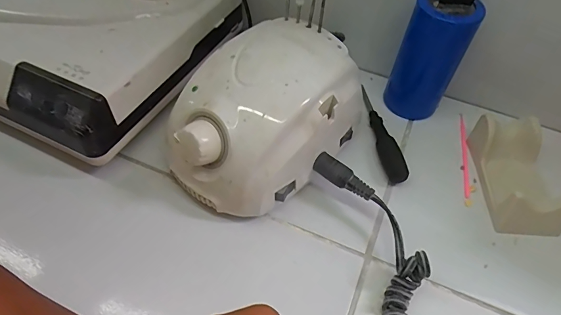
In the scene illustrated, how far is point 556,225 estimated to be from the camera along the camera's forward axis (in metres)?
0.276

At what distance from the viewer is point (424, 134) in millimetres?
343

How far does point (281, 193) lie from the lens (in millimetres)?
270

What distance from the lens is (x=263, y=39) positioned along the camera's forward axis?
0.920ft

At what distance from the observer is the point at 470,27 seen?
0.281 metres

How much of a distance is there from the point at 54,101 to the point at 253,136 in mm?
137

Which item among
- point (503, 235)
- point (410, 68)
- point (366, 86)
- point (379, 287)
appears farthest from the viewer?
point (366, 86)

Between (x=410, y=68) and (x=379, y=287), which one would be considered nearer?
(x=379, y=287)

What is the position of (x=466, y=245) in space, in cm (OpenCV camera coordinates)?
(13.5, 6.4, 27.9)

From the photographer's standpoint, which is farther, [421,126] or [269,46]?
[421,126]

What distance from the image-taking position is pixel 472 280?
10.32 inches

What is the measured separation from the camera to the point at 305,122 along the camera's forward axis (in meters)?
0.255

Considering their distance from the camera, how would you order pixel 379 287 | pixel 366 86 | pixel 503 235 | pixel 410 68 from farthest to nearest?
1. pixel 366 86
2. pixel 410 68
3. pixel 503 235
4. pixel 379 287

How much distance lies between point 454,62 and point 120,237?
306 millimetres

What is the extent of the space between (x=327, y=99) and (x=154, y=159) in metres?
0.151

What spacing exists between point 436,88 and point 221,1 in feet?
0.667

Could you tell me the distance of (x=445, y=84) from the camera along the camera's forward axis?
13.02 inches

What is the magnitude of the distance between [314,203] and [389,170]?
0.064 metres

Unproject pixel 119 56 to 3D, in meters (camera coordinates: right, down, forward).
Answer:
(-0.118, -0.074, 0.282)

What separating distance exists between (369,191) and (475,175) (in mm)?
107

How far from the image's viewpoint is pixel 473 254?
0.274 meters

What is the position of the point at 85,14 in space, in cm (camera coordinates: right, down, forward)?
(-15.1, -11.1, 29.8)
